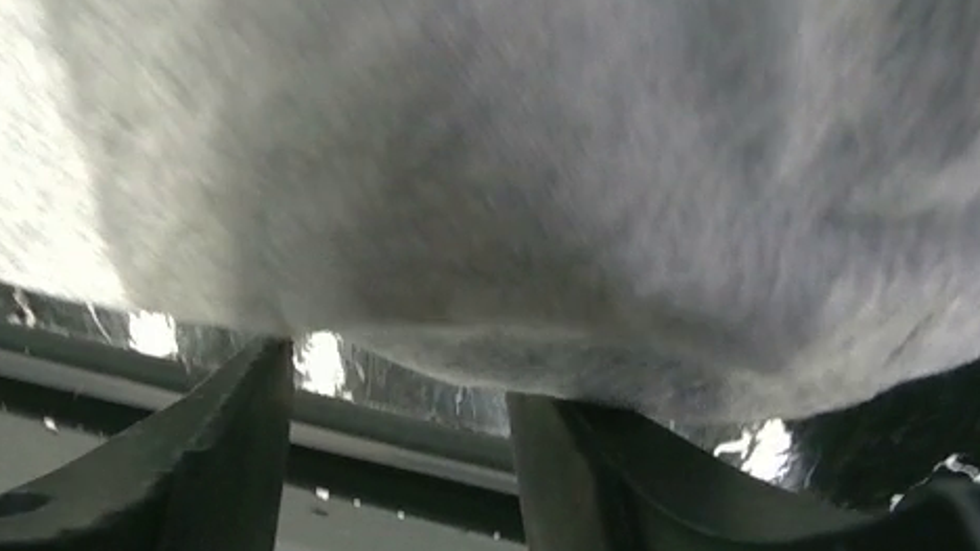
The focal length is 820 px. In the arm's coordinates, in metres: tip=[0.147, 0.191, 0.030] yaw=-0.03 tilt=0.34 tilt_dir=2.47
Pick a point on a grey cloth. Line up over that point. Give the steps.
Grey cloth: at (602, 65)
Where the gripper would land: (428, 265)
Error right in the image ≈ 0.030 m
Error up in the image ≈ 0.075 m
Image right, in the arm's axes = (cos(yaw), sin(yaw)) = (cos(-0.03), sin(-0.03)) = (1.000, -0.030)
Image up, in the arm's axes = (-sin(yaw), cos(yaw)) = (0.030, 1.000)
Move = error right × image right + error up × image up = 0.030 × (1.000, -0.030) + 0.075 × (0.030, 1.000) = (0.032, 0.074) m
Goal = tip + move = (0.147, 0.191) + (0.032, 0.074) = (0.179, 0.265) m
Distance to move = √(0.032² + 0.074²) = 0.081 m
Lined up already (within 0.02 m)? 0.081 ≥ 0.02, so no
